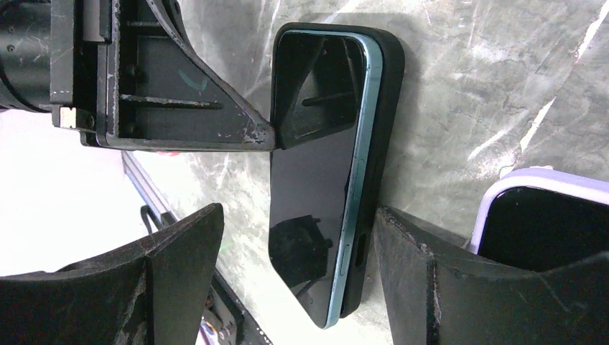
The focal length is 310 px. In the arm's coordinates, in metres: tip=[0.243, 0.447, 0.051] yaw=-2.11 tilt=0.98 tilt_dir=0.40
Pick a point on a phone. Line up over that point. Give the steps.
Phone: at (339, 61)
Going straight down, the gripper lands at: (313, 204)
Gap right in the image ≈ 0.013 m
Gap up in the image ≈ 0.067 m
Image right, in the arm's axes = (cos(yaw), sin(yaw)) = (cos(-2.11), sin(-2.11)) = (-0.513, -0.858)
Image up, in the arm's axes = (-sin(yaw), cos(yaw)) = (0.858, -0.513)
Move = gap right × image right + gap up × image up = 0.013 × (-0.513, -0.858) + 0.067 × (0.858, -0.513) = (0.051, -0.046) m
Goal = tip + move = (0.243, 0.447) + (0.051, -0.046) = (0.294, 0.401) m
Distance to move = √(0.051² + (-0.046)²) = 0.069 m
Lined up to begin with (within 0.02 m)? 0.069 ≥ 0.02, so no
